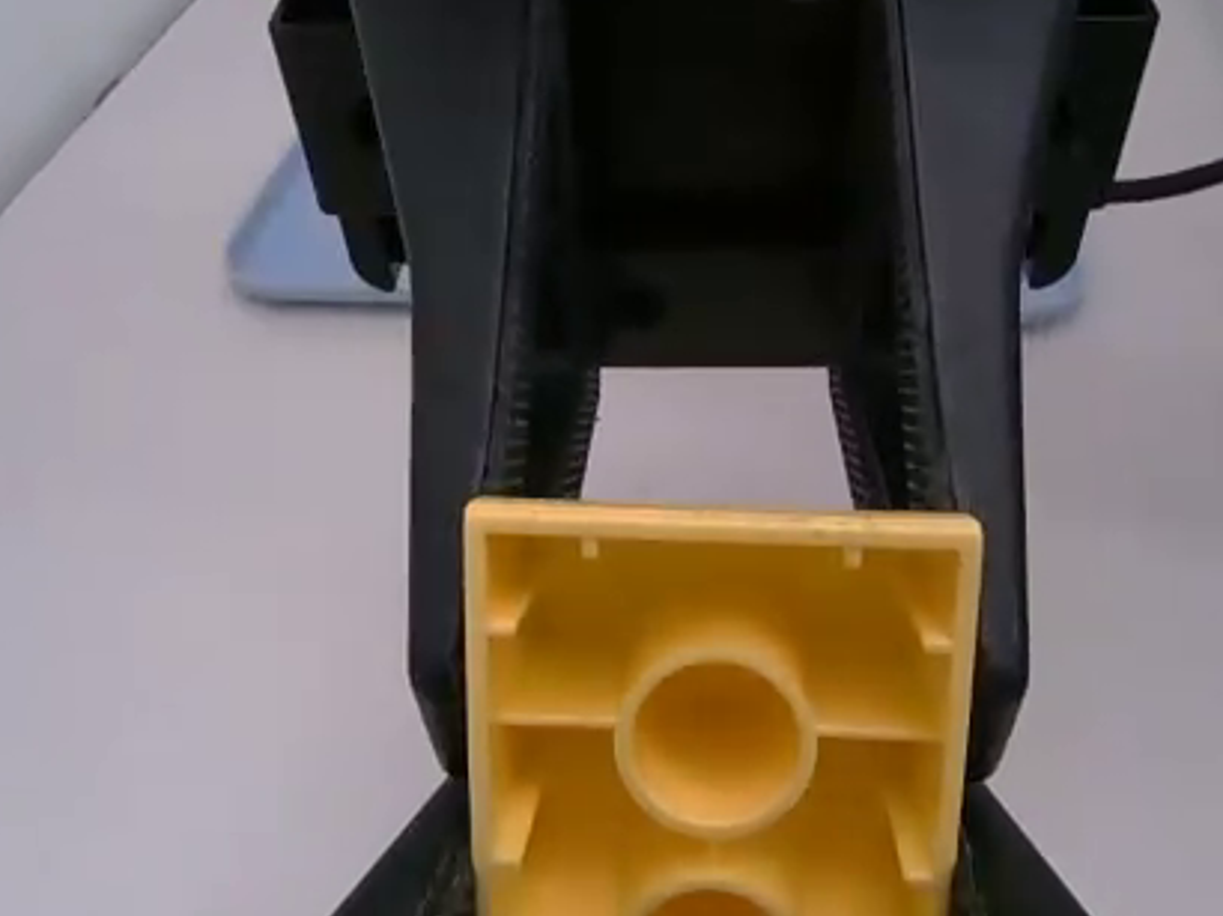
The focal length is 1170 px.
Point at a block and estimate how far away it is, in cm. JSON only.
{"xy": [717, 833], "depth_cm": 7.6}
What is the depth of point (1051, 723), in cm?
35.6
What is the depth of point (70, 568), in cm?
41.2
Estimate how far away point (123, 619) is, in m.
0.394
